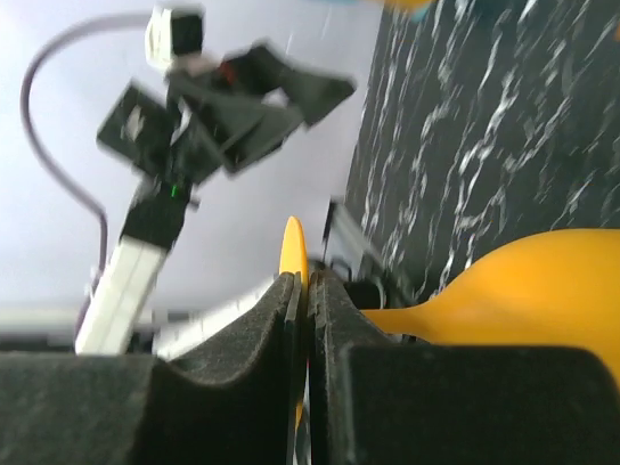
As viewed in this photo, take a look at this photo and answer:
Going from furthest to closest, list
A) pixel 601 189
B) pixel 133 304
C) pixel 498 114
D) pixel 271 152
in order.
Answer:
1. pixel 133 304
2. pixel 498 114
3. pixel 271 152
4. pixel 601 189

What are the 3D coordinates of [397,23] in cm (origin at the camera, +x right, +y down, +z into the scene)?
(13.4, -32.1, 67.6)

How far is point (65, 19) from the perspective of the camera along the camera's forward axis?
2.258ft

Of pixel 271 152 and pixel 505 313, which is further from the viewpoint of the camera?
pixel 271 152

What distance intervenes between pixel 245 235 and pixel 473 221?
0.533 metres

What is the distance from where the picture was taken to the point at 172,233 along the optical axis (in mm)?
494

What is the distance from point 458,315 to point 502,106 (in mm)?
327

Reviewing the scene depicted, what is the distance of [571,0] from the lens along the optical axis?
0.347m

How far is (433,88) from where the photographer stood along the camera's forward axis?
554mm

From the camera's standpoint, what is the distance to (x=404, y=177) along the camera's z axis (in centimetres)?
61.8

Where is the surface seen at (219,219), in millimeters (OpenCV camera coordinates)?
(-174, -25, 873)

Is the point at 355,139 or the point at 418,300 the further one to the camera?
the point at 355,139

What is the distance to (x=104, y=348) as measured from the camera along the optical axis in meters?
0.549

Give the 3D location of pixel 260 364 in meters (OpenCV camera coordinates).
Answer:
(-0.008, 0.021, 0.072)

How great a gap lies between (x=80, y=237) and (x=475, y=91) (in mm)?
720

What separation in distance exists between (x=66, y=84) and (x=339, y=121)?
0.458m

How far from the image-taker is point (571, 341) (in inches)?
5.73

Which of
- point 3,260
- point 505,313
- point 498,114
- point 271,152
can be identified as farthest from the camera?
point 3,260

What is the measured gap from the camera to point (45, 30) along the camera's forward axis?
2.263 feet

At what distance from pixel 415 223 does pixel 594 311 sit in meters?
0.431

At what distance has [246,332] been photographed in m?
0.089

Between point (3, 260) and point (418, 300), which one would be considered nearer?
point (418, 300)

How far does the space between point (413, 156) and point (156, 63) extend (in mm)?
336
